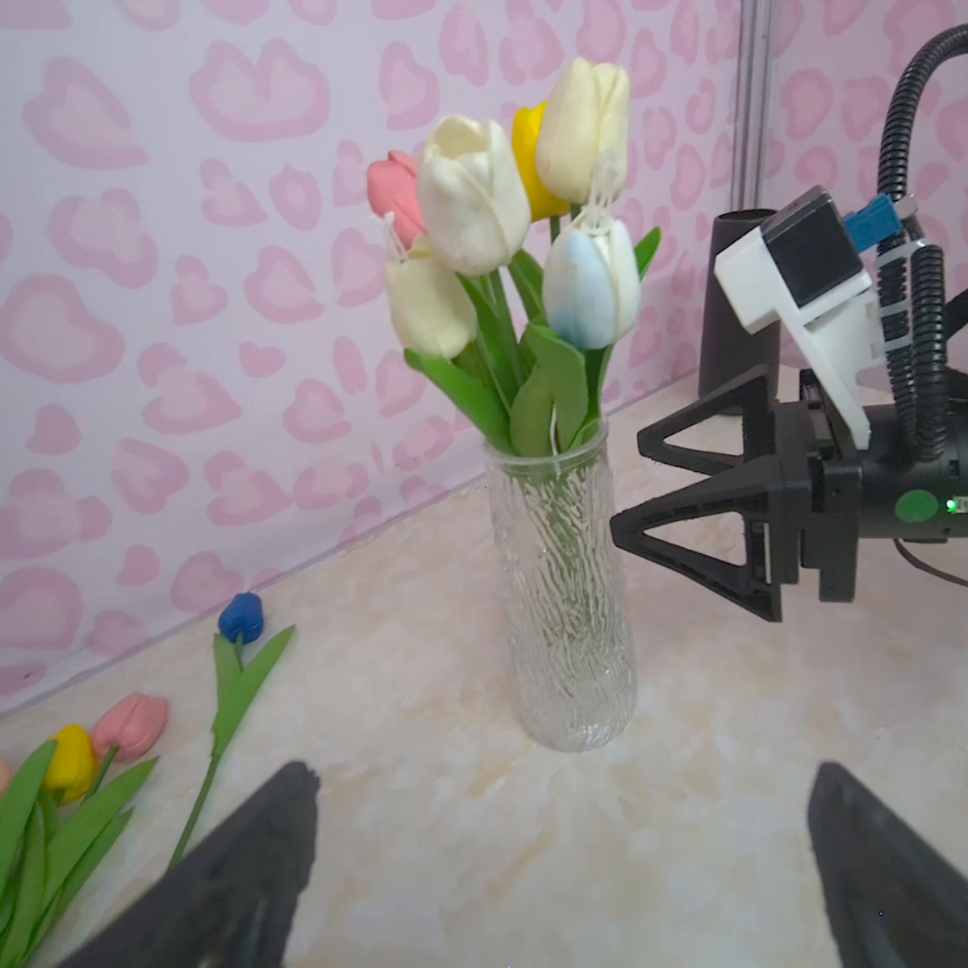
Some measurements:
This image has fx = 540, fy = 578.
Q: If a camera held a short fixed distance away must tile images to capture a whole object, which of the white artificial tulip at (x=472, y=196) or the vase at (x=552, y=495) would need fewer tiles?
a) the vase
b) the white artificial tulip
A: b
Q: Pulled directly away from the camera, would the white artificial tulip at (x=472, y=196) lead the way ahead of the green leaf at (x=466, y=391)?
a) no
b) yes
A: a
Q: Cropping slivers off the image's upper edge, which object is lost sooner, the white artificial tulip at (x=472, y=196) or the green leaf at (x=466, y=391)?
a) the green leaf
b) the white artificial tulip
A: b
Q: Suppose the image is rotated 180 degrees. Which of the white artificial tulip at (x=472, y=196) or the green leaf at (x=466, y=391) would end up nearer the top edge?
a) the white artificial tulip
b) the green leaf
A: b
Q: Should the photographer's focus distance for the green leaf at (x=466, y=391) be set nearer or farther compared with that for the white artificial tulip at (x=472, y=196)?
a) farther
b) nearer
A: a
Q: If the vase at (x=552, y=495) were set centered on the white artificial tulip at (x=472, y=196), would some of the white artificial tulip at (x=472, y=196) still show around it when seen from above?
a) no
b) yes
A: a
